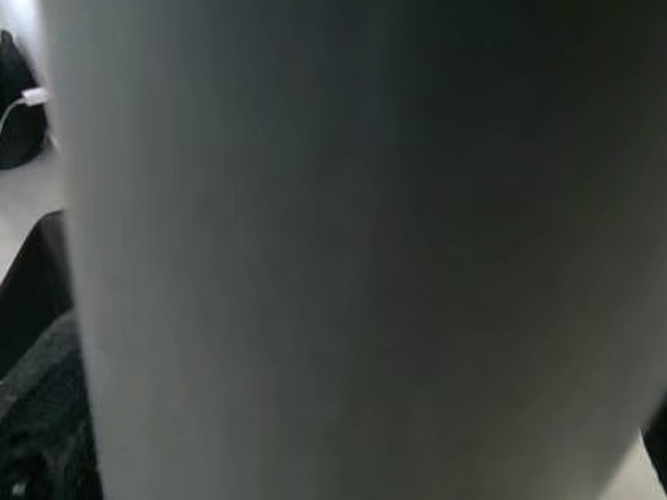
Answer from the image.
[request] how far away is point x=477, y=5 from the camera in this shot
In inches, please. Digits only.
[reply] 1.6
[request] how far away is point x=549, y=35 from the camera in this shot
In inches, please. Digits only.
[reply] 1.7
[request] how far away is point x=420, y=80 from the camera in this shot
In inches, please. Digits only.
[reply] 1.7
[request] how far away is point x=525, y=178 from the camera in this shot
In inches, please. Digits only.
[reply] 1.9
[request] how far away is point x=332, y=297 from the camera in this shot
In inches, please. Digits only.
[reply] 2.1
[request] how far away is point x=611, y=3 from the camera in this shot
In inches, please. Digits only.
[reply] 1.7
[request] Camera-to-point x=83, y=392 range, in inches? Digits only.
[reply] 2.6
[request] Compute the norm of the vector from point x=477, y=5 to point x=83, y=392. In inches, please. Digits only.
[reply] 2.1
